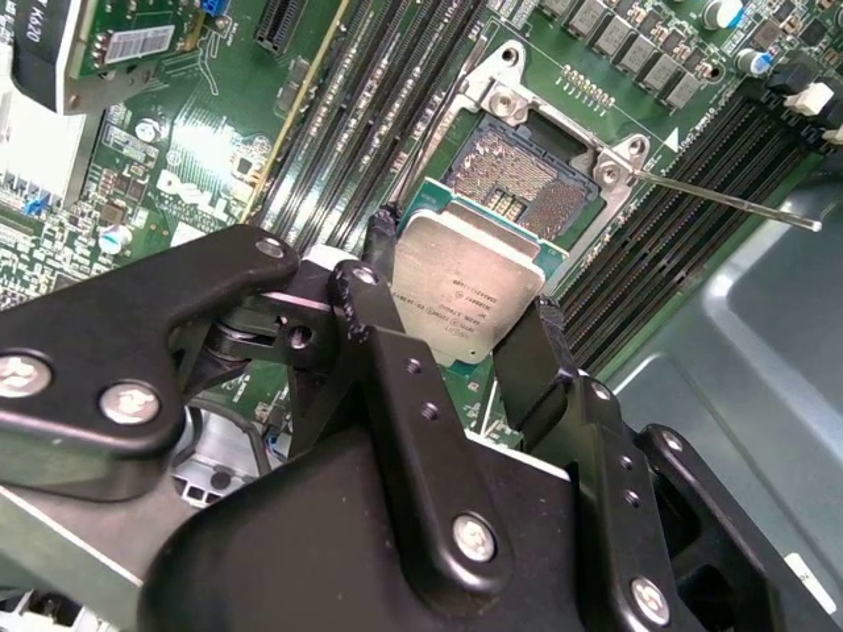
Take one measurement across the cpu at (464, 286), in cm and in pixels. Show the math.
Physical span ~ 4.2 cm
Endpoints: (394, 248), (520, 316)
Span in pixels = sqrt((520 - 394)**2 + (316 - 248)**2) = 143 px
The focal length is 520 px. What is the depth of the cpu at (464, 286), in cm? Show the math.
Depth = focal length * physical span / span in pixels = 520 * 4.2 / 143 = 15.3 cm
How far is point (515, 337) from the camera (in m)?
0.150
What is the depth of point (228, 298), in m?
0.091
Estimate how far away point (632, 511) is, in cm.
8.3
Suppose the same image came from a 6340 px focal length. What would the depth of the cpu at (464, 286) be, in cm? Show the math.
Depth = focal length * physical span / span in pixels = 6340 * 4.2 / 143 = 186.2 cm
